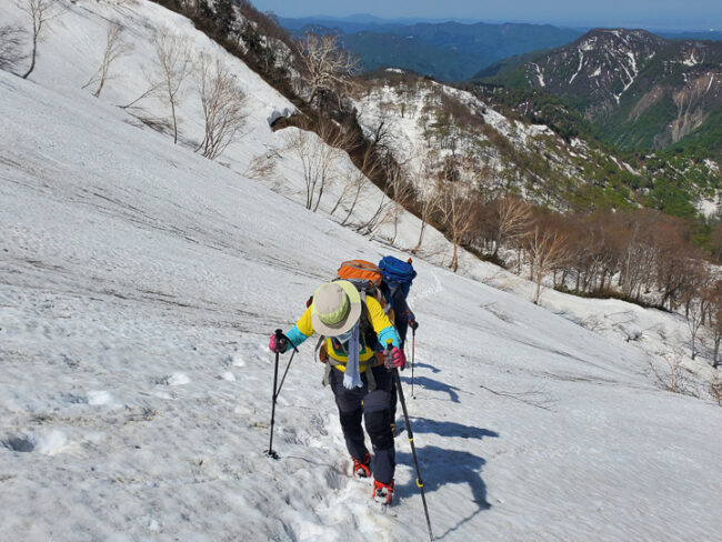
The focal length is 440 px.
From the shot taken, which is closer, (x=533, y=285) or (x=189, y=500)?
(x=189, y=500)

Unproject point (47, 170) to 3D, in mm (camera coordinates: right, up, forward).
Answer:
(-10116, 3241, 14211)

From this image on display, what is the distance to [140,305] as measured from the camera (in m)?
8.92

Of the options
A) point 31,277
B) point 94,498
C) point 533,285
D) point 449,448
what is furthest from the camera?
point 533,285

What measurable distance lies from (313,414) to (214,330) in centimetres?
354

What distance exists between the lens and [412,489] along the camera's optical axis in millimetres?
5020

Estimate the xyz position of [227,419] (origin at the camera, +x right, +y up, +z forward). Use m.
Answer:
(-1.65, -1.82, 5.42)

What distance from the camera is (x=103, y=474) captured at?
148 inches

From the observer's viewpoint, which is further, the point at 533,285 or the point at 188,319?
the point at 533,285

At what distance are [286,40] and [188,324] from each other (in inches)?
2942

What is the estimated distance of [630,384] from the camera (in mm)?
17438

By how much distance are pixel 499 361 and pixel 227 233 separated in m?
11.1

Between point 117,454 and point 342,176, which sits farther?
point 342,176

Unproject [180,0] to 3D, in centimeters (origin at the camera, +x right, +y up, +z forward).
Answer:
(-2444, 3662, 5969)

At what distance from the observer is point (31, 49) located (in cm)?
3519

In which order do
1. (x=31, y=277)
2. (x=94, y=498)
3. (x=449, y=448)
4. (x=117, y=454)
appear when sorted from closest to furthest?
1. (x=94, y=498)
2. (x=117, y=454)
3. (x=449, y=448)
4. (x=31, y=277)

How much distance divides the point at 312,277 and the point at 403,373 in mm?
8303

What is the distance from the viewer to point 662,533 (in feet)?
18.0

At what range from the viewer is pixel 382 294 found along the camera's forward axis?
16.0ft

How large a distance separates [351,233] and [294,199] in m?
9.84

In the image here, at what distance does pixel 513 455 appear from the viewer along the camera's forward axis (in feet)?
22.4

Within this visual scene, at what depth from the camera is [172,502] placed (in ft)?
12.2

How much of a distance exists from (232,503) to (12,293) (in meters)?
5.86
